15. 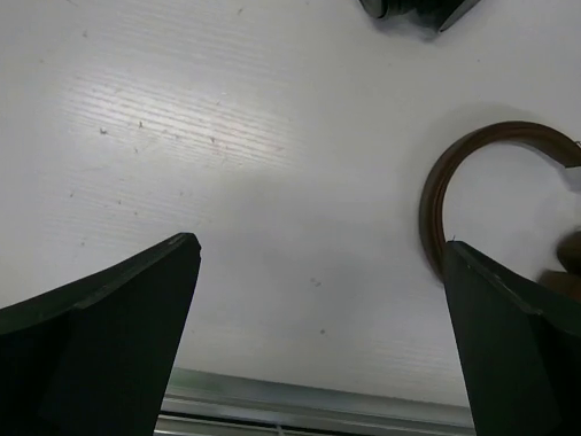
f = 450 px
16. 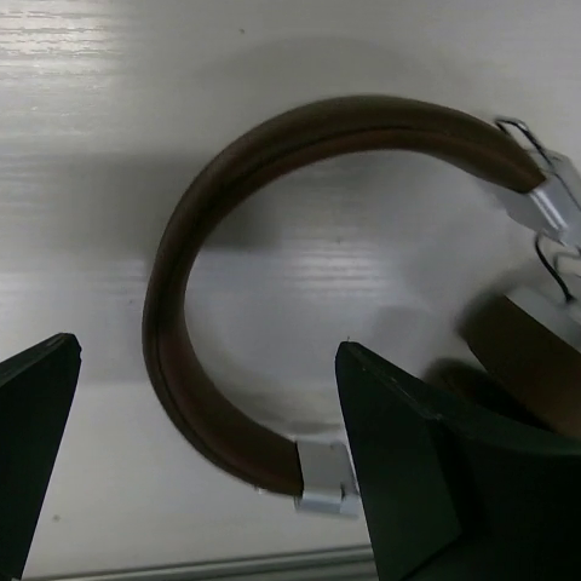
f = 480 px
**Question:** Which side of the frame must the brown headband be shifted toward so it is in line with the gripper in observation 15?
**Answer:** left

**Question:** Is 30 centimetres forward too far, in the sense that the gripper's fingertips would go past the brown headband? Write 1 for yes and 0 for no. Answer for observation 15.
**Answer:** 1

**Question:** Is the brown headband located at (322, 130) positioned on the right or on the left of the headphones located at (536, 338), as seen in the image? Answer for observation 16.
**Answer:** left

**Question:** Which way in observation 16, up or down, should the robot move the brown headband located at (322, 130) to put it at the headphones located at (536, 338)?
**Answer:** down

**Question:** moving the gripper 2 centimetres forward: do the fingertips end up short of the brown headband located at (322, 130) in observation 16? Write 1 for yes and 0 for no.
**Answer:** 1

